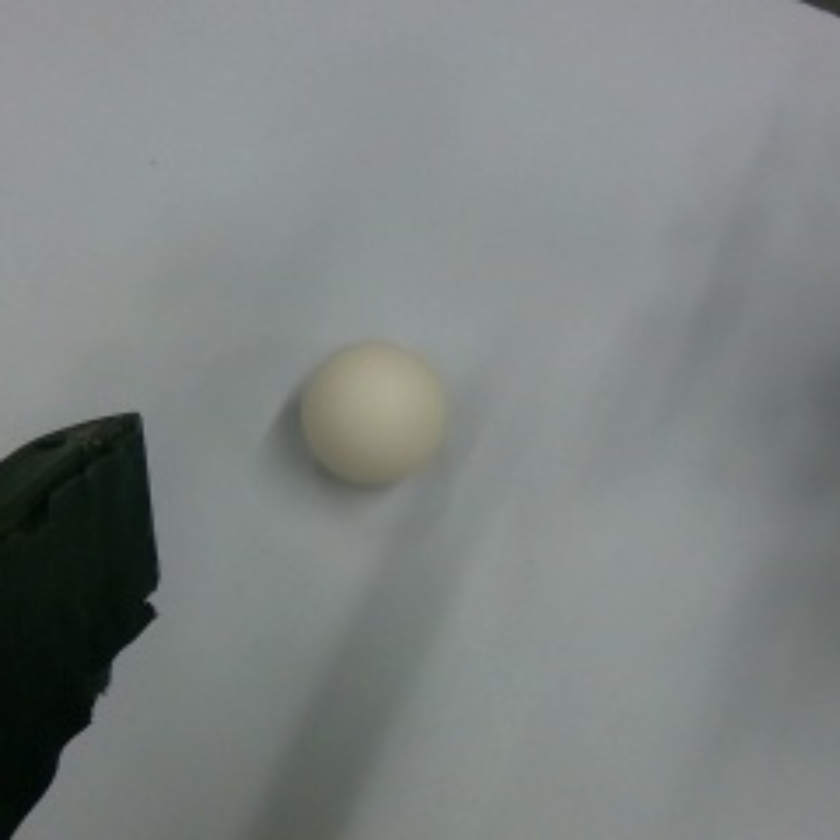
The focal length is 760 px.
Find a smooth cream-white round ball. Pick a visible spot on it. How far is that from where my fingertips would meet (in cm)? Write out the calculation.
Where the fingertips would meet: at (505, 471), depth: about 11.4 cm
Smooth cream-white round ball: at (376, 393), depth: about 19.8 cm
Forward = object depth - fingertip depth = 19.8 - 11.4 = 8.4 cm
Right of the fingertips: about -2.6 cm
Down from the fingertips: about -1.5 cm
Total distance = sqrt(forward^2 + right^2 + down^2) = sqrt(8.4^2 + (-2.6)^2 + (-1.5)^2) = 8.9 cm
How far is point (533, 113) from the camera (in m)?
0.284
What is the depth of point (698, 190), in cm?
27.9
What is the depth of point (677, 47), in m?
0.303
